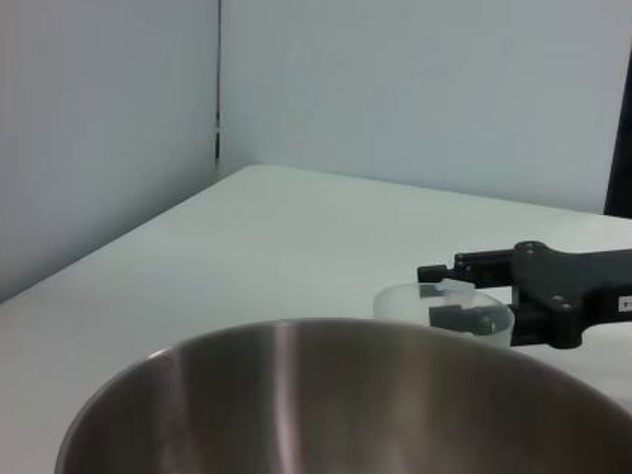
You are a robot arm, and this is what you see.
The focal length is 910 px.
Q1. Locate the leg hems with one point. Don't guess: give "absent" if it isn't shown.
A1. absent

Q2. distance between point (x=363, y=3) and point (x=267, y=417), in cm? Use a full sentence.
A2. Taking depth into account, point (x=363, y=3) and point (x=267, y=417) are 56.6 centimeters apart.

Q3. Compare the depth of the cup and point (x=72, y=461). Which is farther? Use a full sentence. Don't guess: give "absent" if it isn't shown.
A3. Of the cup and point (x=72, y=461), the one sitting further away is the cup.

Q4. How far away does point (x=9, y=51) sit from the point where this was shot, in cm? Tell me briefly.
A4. The scene depth at point (x=9, y=51) is 60.8 centimeters.

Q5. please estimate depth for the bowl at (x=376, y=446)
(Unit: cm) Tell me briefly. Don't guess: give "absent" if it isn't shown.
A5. The depth of the bowl at (x=376, y=446) is 42.2 centimeters.

